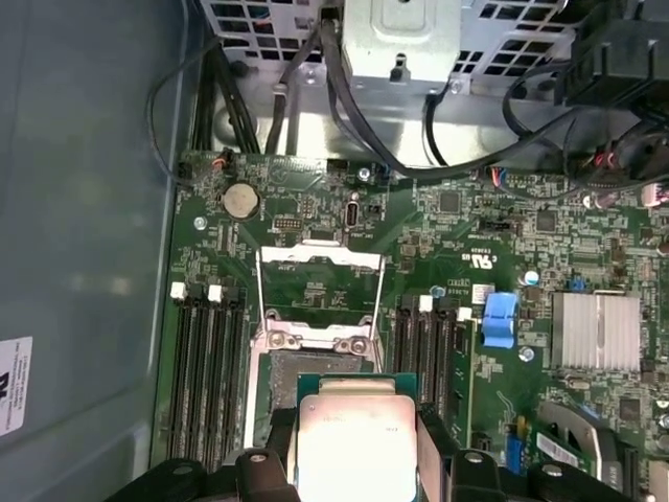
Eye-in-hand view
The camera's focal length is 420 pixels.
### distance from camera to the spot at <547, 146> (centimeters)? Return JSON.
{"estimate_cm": 24.7}

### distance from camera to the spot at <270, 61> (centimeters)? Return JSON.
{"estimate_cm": 26.1}

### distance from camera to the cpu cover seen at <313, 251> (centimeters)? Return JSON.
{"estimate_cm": 24.2}

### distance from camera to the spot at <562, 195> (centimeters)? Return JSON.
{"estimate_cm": 23.9}

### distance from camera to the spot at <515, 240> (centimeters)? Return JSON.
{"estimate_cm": 24.4}

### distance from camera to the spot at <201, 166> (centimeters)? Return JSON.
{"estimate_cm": 24.9}

